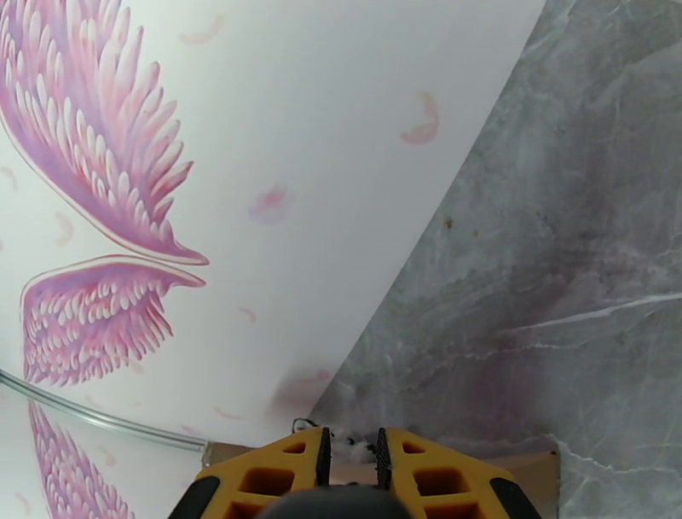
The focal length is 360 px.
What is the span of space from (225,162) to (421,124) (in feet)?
0.756

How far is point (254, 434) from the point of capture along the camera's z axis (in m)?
0.806

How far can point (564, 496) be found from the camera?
17.6 cm

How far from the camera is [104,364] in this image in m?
0.599

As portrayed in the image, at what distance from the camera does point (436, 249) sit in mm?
436

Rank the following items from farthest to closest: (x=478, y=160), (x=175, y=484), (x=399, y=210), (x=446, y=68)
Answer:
(x=175, y=484), (x=399, y=210), (x=478, y=160), (x=446, y=68)

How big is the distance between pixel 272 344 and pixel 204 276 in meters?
0.176

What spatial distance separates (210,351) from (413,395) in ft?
1.218

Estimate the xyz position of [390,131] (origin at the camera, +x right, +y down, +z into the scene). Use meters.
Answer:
(0.044, -0.147, 0.387)

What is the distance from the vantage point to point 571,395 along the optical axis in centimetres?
20.8

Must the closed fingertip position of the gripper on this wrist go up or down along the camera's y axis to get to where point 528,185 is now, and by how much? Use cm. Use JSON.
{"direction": "up", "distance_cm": 12.1}

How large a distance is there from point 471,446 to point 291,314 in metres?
0.343

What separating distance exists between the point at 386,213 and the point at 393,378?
216 mm

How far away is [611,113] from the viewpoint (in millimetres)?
210

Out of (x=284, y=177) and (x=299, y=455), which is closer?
(x=299, y=455)

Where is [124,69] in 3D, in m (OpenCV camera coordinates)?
(-0.258, -0.218, 0.294)

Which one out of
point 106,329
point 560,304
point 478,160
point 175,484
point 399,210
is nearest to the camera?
point 560,304

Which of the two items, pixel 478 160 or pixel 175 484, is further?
pixel 175 484

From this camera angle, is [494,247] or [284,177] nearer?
[494,247]

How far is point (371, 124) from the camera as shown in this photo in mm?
381

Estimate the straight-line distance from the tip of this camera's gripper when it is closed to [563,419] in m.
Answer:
0.204

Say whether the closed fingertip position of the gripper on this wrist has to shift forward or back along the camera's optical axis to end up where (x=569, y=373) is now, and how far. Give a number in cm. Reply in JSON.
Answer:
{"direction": "forward", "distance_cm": 12.7}

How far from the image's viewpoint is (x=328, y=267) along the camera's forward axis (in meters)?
0.499

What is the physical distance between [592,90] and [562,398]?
25.8 cm

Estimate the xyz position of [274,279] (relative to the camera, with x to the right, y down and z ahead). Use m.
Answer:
(-0.110, 0.025, 0.503)

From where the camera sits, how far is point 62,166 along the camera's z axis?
34.6 cm

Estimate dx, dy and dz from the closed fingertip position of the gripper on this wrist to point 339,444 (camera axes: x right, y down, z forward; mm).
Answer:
(-18, 193, 345)
